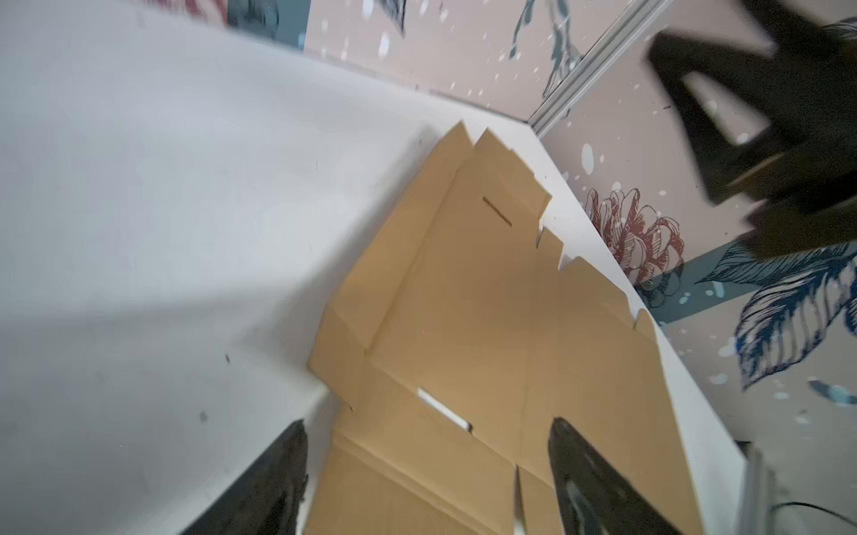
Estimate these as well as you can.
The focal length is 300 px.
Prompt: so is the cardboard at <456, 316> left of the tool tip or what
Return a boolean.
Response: False

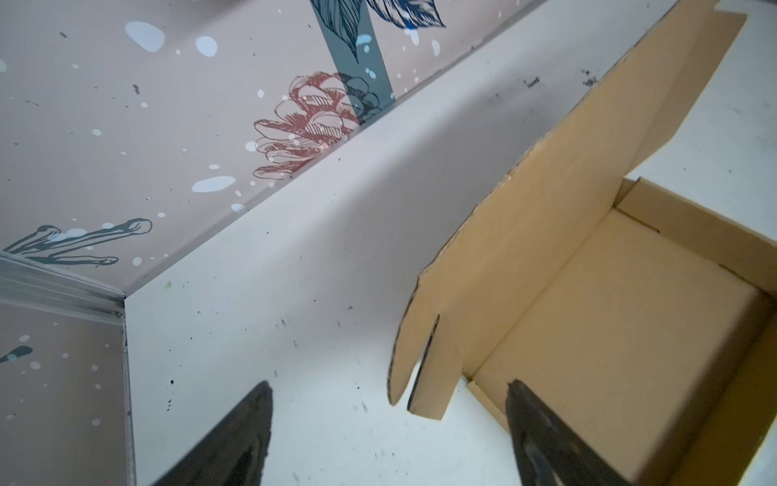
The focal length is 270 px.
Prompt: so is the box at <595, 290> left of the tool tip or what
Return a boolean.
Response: False

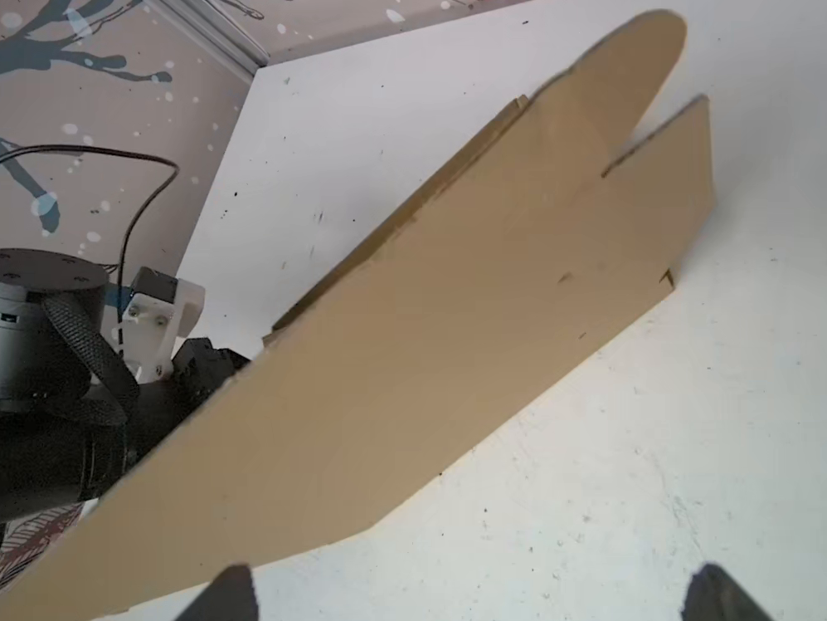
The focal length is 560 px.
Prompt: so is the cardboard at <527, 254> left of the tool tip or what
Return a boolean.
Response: False

